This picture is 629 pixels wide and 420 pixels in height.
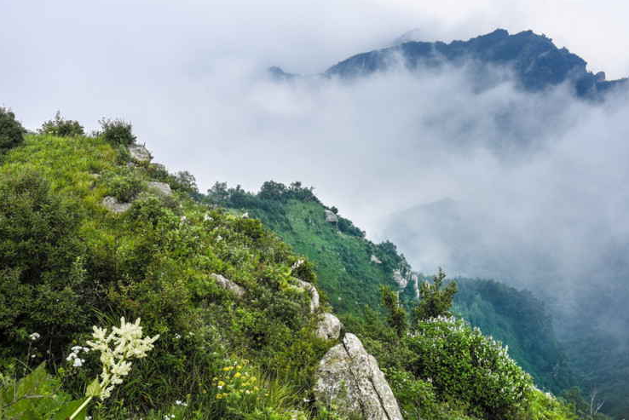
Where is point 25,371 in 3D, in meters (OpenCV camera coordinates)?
(-3.61, 2.01, 4.64)

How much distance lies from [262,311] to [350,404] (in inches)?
134

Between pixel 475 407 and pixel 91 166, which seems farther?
pixel 91 166

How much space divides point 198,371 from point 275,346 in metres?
3.30

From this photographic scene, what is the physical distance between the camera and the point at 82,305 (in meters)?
5.57

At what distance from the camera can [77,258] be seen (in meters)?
5.44

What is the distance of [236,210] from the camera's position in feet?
238

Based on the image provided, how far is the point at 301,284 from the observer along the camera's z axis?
1266 centimetres

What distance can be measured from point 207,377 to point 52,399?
2745 millimetres

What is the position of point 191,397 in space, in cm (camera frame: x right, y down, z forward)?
(-170, 260, 508)

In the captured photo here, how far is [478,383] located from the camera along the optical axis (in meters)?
11.5

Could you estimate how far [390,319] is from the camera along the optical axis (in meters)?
20.1

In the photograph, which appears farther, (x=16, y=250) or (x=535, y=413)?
(x=535, y=413)

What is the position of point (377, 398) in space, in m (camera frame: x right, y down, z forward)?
(1.39, 4.04, 7.68)

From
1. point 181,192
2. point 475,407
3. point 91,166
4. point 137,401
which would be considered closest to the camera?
point 137,401

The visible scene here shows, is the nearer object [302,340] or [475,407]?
[302,340]

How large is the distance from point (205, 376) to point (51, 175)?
10816 millimetres

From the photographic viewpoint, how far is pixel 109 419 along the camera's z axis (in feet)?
14.1

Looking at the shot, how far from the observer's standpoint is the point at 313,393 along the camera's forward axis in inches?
283

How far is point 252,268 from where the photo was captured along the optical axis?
11.5 metres

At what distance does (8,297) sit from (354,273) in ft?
249

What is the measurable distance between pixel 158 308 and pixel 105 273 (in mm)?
1301

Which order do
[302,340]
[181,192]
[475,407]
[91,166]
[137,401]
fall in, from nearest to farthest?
[137,401], [302,340], [475,407], [91,166], [181,192]
